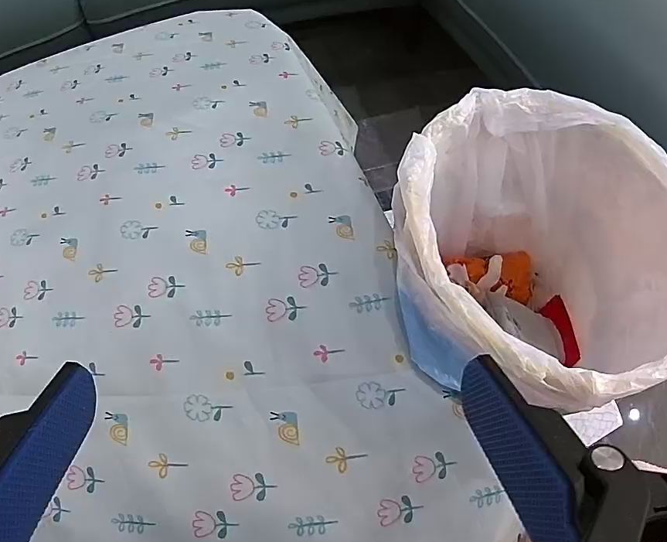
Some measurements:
What's the camera depth reading for the bin @ <659, 186>?
(1) 7.7 in (2) 22.0 in (3) 13.0 in
-> 3
Guess how far the point at <552, 26> is from the lens.
(1) 36.8 in (2) 58.8 in (3) 23.1 in
-> 3
Depth to the point at <360, 30>, please.
(1) 176.9 in (2) 23.2 in (3) 89.9 in (4) 45.7 in
-> 4
Is the point at <168, 39> nearer the camera than the point at <661, 26> is?
(1) No (2) Yes
-> 2
Estimate how far the point at <185, 419> lies from the bin @ <659, 186> in the physical scene.
(1) 8.7 in (2) 15.7 in
-> 2
